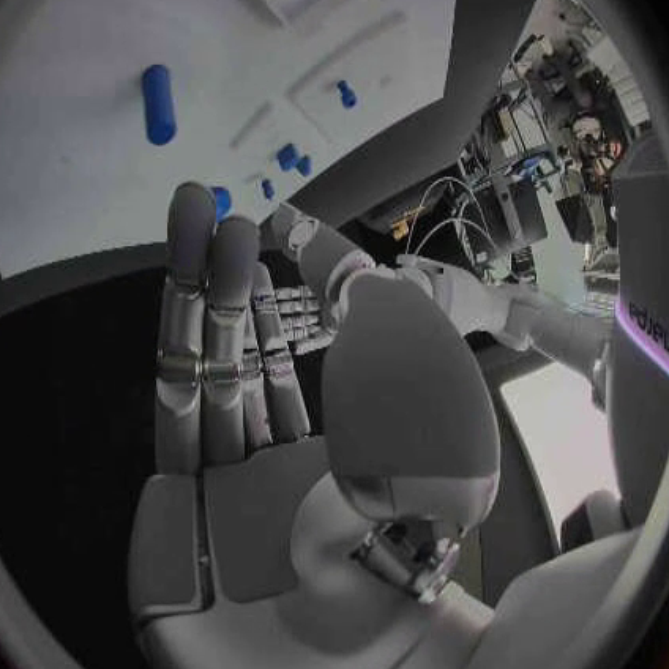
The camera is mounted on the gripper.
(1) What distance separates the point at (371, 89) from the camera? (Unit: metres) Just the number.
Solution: 0.157
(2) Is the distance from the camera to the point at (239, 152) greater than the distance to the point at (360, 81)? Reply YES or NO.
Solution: YES
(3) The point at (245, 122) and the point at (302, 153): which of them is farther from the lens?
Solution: point at (302, 153)
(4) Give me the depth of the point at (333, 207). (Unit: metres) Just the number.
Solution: 0.500
